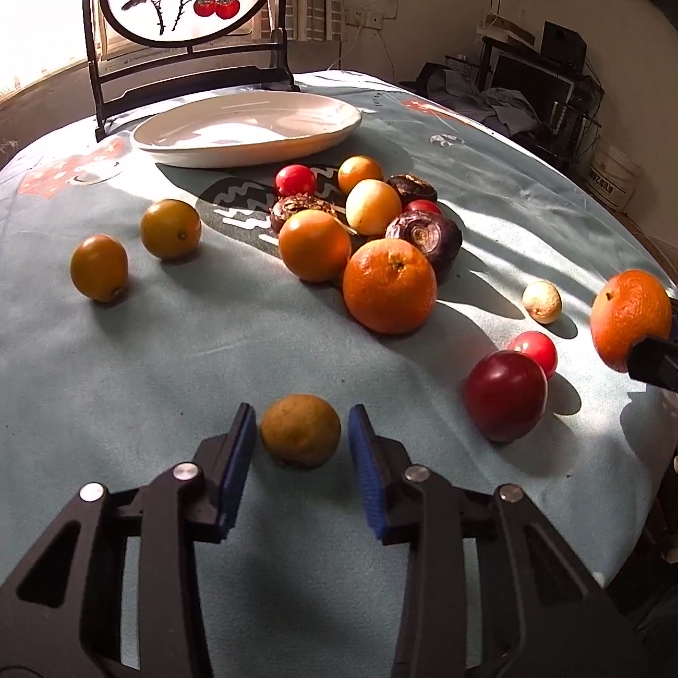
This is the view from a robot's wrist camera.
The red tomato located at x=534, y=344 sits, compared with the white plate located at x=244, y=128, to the right in the photo.
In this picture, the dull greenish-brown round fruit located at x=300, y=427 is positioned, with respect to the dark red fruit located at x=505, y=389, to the left.
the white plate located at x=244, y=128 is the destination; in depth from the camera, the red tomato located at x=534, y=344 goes farther
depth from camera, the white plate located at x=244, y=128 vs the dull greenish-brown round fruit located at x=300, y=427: farther
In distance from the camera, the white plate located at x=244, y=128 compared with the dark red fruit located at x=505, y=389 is farther.
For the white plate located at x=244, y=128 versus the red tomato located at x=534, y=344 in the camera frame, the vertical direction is up.
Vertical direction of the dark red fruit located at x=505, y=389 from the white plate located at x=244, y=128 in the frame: down
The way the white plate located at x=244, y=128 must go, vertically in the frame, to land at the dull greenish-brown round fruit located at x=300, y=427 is down.
